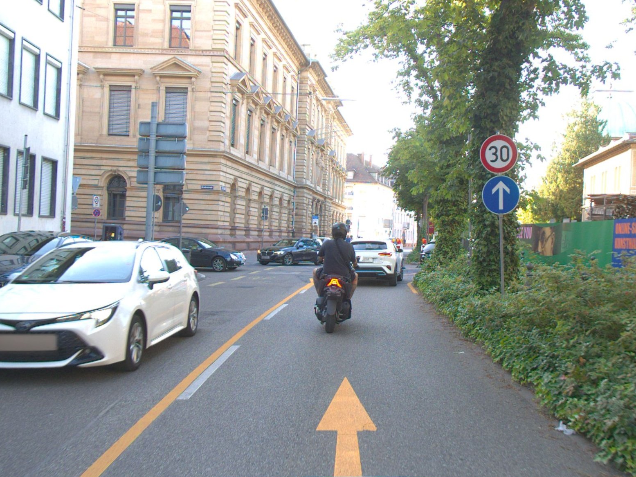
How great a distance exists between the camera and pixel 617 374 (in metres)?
5.12

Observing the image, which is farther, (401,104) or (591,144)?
(591,144)

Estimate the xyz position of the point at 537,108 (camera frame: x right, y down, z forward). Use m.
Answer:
(4.12, -2.32, 12.26)

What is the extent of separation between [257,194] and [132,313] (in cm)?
3855

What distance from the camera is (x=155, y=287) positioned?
8.46 meters

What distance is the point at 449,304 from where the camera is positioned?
1291 cm

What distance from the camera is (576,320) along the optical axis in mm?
7319

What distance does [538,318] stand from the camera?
8219 mm

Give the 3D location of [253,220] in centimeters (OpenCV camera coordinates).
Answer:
(-439, -114, 4496)

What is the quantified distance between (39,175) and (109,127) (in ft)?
52.1

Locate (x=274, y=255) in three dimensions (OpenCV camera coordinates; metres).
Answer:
(-2.28, 0.86, 34.49)

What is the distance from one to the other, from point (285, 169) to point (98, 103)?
19802 millimetres

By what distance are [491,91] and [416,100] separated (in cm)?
991

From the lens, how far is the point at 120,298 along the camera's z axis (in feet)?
25.0

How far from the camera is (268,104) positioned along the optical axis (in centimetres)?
4724

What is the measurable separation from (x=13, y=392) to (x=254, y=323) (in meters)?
5.29

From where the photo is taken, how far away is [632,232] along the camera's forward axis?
14293 mm

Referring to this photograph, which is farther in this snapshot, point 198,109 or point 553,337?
point 198,109

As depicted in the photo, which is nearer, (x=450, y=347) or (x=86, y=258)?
(x=86, y=258)

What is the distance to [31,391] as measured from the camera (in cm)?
669

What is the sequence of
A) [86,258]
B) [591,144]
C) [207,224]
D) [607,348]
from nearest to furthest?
[607,348], [86,258], [207,224], [591,144]

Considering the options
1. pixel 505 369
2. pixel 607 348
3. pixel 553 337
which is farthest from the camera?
pixel 505 369

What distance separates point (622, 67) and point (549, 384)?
7.79 m
